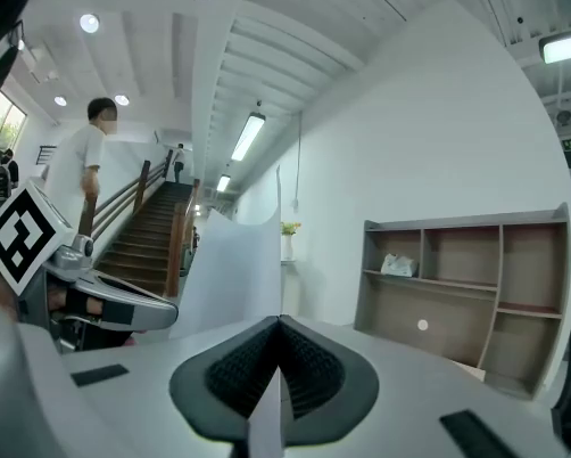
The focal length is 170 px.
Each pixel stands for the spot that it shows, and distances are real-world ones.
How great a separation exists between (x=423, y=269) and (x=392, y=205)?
1.366 feet

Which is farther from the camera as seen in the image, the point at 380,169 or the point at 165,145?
the point at 165,145

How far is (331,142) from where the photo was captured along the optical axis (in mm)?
1447

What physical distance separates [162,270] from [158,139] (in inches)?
144.89

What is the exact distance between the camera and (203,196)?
449.8 centimetres

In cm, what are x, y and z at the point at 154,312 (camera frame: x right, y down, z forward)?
(-11.8, 7.5, 12.1)

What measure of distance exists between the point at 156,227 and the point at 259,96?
131.40 inches

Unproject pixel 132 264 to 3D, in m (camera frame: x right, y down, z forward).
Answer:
(-2.827, 0.654, 2.480)

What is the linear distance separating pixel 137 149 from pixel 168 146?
1.164m

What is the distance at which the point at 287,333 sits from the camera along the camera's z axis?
95mm

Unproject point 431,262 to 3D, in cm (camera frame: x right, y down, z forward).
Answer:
(67.3, 15.0, 64.8)

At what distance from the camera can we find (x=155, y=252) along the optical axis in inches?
110.97

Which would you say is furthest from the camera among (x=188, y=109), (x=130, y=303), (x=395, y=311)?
(x=188, y=109)

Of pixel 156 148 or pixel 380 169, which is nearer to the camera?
pixel 380 169

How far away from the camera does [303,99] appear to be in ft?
6.110

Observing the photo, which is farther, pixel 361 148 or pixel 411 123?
pixel 361 148

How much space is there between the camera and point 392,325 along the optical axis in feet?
2.470

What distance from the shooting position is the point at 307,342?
82mm

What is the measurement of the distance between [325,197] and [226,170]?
132.01 inches

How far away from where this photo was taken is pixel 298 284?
163.2cm

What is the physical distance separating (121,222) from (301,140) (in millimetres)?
3960

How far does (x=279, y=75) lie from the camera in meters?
1.535

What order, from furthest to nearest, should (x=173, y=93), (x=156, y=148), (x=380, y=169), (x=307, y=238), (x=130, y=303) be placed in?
(x=156, y=148) → (x=173, y=93) → (x=307, y=238) → (x=380, y=169) → (x=130, y=303)
